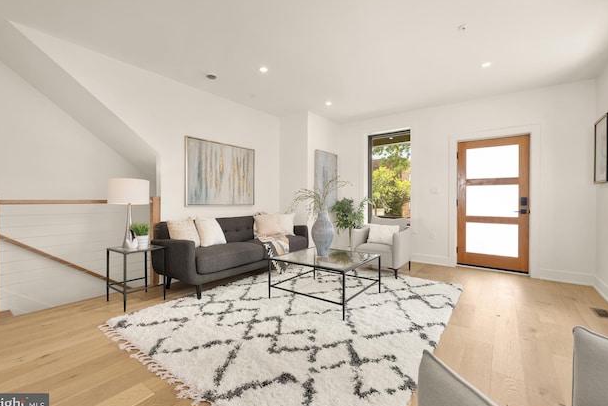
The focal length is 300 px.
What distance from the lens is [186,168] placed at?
12.7 ft

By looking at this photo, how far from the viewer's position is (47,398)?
152 centimetres

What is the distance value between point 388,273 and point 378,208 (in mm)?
2435

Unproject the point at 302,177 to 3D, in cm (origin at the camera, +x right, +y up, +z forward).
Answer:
(-3, 43, 499)

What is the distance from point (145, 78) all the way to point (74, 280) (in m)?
2.83

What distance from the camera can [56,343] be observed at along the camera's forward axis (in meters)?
2.11

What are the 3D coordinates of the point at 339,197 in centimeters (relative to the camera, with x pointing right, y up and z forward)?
(69, 11, 574)

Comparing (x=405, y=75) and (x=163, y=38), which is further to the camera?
(x=405, y=75)

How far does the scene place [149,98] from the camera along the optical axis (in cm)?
349

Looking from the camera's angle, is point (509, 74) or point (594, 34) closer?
point (594, 34)

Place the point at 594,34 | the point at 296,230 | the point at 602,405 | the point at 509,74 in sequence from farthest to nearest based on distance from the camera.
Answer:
the point at 296,230 > the point at 509,74 > the point at 594,34 > the point at 602,405

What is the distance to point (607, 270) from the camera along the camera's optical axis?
321cm

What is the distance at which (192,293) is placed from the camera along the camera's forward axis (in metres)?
3.19

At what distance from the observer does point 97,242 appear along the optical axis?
404 cm

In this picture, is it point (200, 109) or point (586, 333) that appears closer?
point (586, 333)

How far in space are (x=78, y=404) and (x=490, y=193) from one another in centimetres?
499

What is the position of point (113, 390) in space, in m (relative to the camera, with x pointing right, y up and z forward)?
(-1.04, -1.02, 1.59)

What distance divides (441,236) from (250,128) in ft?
11.5

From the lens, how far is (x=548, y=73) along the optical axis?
11.6ft

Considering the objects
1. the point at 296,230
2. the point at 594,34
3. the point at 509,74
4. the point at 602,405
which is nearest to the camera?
the point at 602,405

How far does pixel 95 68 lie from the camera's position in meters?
3.03

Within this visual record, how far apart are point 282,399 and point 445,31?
3106 mm

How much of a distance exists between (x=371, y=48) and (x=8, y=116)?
13.0 ft
